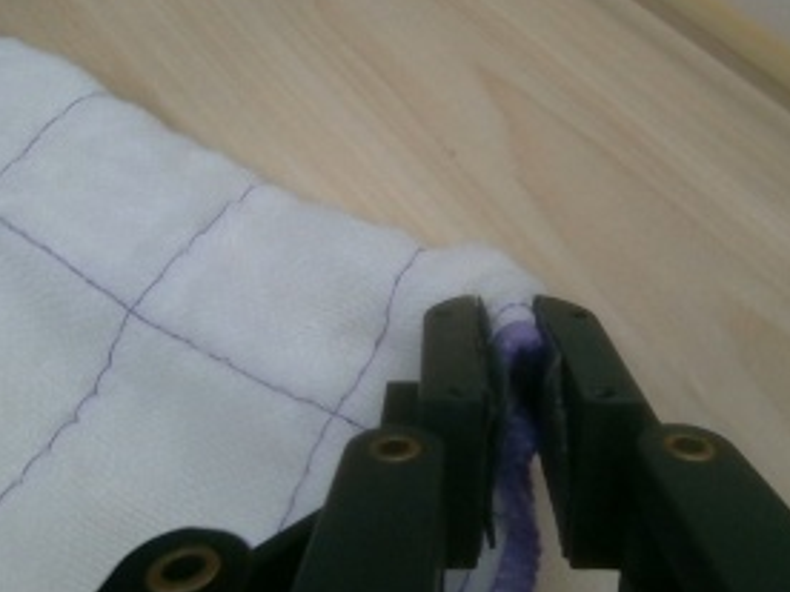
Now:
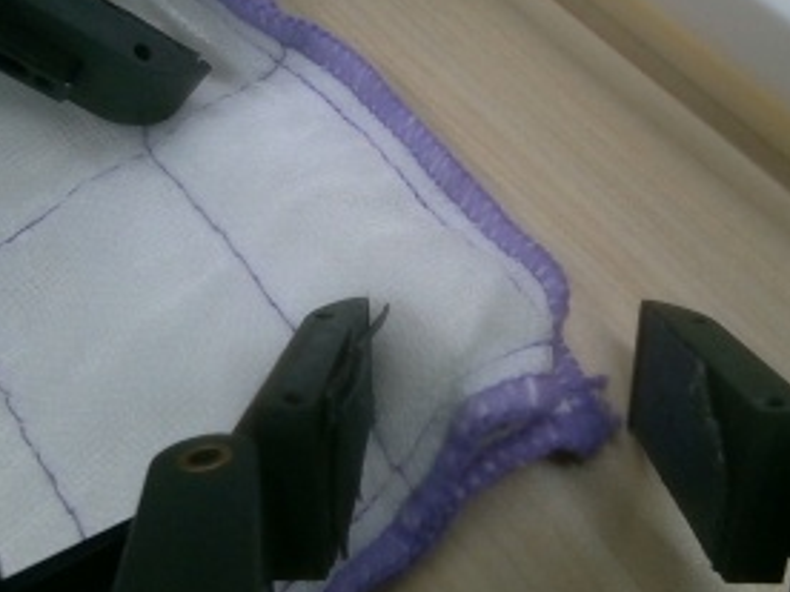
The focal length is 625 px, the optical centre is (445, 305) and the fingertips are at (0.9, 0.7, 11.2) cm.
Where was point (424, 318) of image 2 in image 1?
[464, 120]
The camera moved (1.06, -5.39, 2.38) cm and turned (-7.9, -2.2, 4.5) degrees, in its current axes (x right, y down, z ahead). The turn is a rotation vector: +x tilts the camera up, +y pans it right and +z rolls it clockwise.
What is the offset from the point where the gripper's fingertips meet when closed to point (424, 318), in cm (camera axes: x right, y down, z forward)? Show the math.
Match in image 1: (464, 120)
Lens distortion: small
With the camera's turn undone = (464, 120) rotated by (7.9, 2.2, -4.5) degrees = (471, 19)
Parallax in y = 19 - 318 = -299 px
Pixels from centre = 19 - 305 = -286 px
Depth = (focal length * move down - pixels from centre * move ahead) / parallax = (625 * (-5.39) - (-286) * 2.38) / (-299) = (-3368.75 - (-680.68)) / (-299) = -2688.07 / (-299) = 9.0 cm
Right of the camera = (x - centre x) * depth / focal length = (424 - 445) * 9.0 / 625 = -0.3 cm
Down from the camera = (y - centre y) * depth / focal length = (318 - 305) * 9.0 / 625 = 0.2 cm
Offset = (right, down, depth) - fingertips = (-0.3, 0.2, 9.0) - (0.9, 0.7, 11.2) = (-1.2, -0.5, -2.2) cm
Between the fingers? maybe
